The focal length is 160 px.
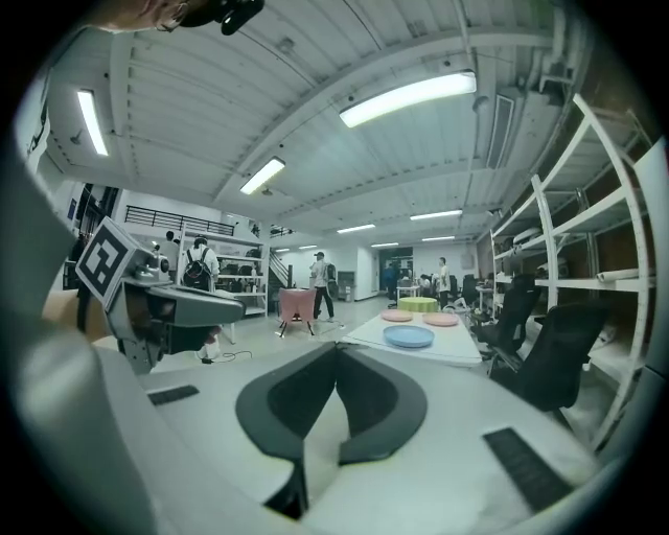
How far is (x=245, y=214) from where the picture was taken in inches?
154.33

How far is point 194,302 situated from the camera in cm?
12.3

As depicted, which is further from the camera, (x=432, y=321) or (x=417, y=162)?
(x=417, y=162)

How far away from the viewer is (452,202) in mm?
3248

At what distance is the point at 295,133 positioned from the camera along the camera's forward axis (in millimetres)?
1728

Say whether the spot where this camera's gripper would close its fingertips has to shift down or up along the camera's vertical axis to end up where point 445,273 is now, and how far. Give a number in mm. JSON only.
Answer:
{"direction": "down", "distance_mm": 183}

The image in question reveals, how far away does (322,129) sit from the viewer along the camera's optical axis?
1.679 metres

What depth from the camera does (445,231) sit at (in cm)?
509.8

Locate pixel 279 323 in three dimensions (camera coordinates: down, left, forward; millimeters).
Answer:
(1343, 1236, 3344)

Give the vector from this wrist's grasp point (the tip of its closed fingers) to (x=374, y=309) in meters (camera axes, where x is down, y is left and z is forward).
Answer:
(1.454, -1.357, 4.903)

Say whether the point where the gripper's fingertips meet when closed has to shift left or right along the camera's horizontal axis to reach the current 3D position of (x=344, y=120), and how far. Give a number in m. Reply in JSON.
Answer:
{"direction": "right", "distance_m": 0.108}

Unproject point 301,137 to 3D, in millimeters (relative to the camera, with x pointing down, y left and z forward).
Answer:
(-1770, 451, 1813)

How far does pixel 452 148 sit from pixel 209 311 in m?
3.021

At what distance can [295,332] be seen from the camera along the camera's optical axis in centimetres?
283.3

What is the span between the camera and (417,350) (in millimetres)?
564

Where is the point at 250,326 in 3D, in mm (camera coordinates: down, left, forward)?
(1319, 1773, 2978)

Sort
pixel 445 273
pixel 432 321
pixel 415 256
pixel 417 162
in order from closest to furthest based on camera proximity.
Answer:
pixel 432 321
pixel 417 162
pixel 445 273
pixel 415 256

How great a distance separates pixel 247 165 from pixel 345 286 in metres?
5.207

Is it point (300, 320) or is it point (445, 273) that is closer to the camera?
point (300, 320)

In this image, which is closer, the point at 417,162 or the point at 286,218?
the point at 417,162

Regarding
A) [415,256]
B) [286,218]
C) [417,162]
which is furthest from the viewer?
[415,256]

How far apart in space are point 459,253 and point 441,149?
486.5cm

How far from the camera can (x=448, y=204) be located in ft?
11.073

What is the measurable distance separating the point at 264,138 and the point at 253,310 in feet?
12.122

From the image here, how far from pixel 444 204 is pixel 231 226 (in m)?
11.135

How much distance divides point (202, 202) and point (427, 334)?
4.701 metres

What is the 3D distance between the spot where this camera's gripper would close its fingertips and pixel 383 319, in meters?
1.098
